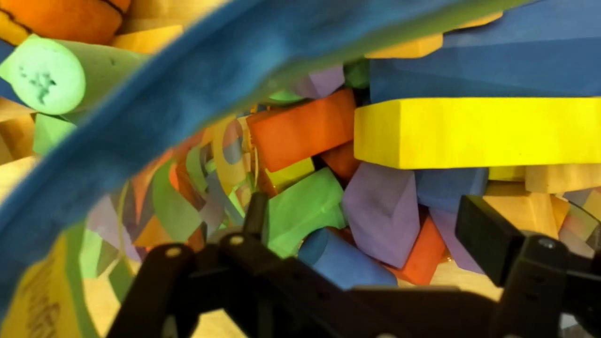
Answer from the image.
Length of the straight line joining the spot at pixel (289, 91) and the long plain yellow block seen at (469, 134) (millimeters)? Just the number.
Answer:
109
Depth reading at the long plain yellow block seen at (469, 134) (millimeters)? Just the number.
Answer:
182
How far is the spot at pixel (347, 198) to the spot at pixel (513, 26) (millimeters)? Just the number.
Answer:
140
